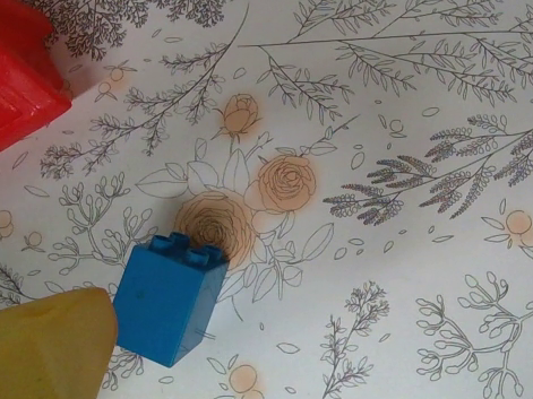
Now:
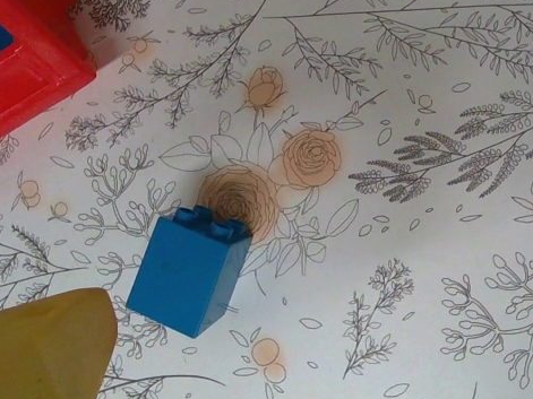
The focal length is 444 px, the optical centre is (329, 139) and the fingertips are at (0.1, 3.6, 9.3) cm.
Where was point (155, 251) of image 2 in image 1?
[130, 279]
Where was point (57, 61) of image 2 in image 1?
[31, 92]
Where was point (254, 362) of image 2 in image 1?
[231, 389]
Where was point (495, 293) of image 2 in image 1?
[468, 312]
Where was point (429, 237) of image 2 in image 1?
[403, 259]
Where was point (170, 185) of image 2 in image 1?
[146, 213]
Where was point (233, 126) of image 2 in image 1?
[209, 152]
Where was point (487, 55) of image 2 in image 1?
[454, 81]
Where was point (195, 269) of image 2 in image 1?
[170, 297]
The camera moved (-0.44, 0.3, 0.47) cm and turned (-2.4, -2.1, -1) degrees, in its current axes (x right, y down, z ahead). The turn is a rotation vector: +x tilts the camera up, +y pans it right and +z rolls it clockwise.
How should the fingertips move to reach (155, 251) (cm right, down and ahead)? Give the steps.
Same point in image 1: (130, 279)
Lens distortion: small
Corrected for the turn = (130, 279) rotated by (2.4, 2.1, 1) degrees = (149, 254)
Parallax in x = 149 - 155 = -6 px, too small to triangulate
Depth: about 17.4 cm
Right of the camera = (x - centre x) * depth / focal length = (155 - 329) * 17.4 / 444 = -6.8 cm
Down from the camera = (y - centre y) * depth / focal length = (251 - 139) * 17.4 / 444 = 4.4 cm
Offset = (right, down, depth) - fingertips = (-6.8, 4.4, 17.4) - (0.1, 3.6, 9.3) = (-6.9, 0.8, 8.1) cm
If I closed now, would that point be between the fingertips? no
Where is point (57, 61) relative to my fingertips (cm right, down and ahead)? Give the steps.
Same point in image 1: (31, 92)
Lens distortion: small
Corrected for the turn = (31, 92) rotated by (2.4, 2.1, 1) degrees = (54, 69)
Parallax in y = 69 - 61 = 8 px, too small to triangulate
Depth: about 17.9 cm
Right of the camera = (x - centre x) * depth / focal length = (57 - 329) * 17.9 / 444 = -11.0 cm
Down from the camera = (y - centre y) * depth / focal length = (61 - 139) * 17.9 / 444 = -3.1 cm
Offset = (right, down, depth) - fingertips = (-11.0, -3.1, 17.9) - (0.1, 3.6, 9.3) = (-11.1, -6.7, 8.6) cm
If I closed now, would that point be between the fingertips? no
